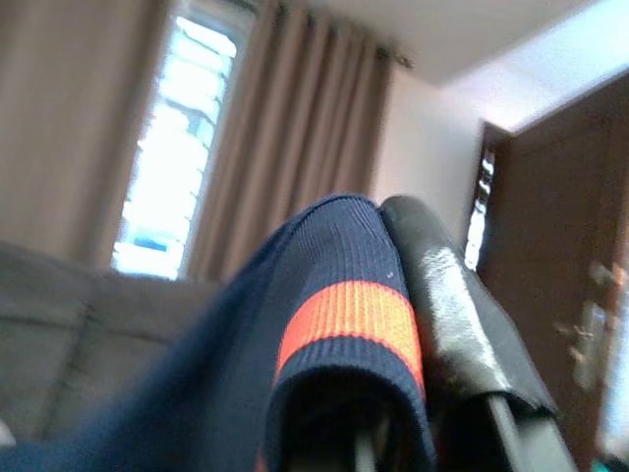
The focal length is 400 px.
The z-distance from the camera to pixel (312, 378) is 3 in.
The picture puts pixel (291, 397) at a depth of 3 in.
Out of pixel (314, 213) and pixel (390, 251), closest to the camera is pixel (390, 251).
The camera is separated from pixel (310, 360) by 3 in.
Pixel (320, 397) sits 3 in from the camera.
Measured from the camera, pixel (337, 405) is 3 in away.
